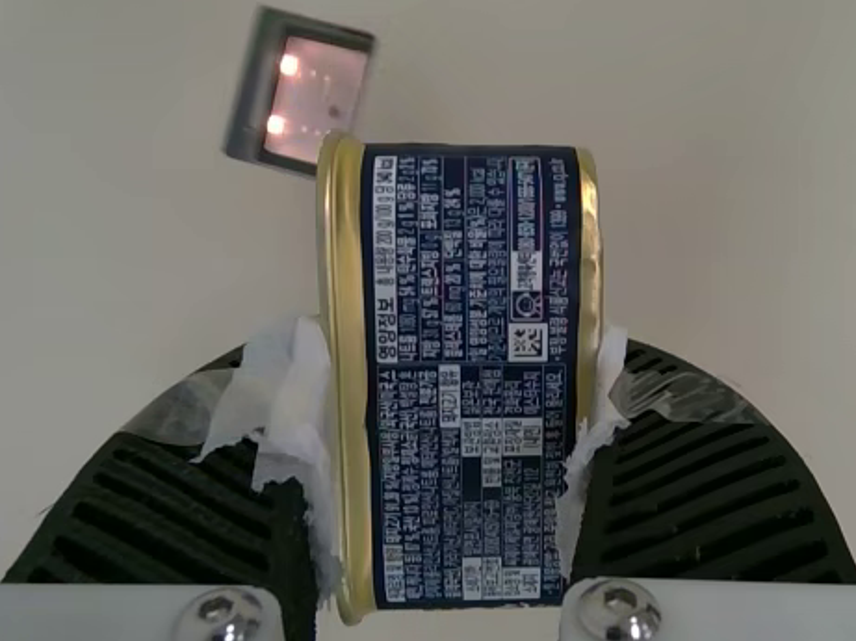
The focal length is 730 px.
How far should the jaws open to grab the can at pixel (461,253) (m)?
0.042 m
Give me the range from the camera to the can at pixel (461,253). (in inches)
4.6 in
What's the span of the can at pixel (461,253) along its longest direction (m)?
0.078 m
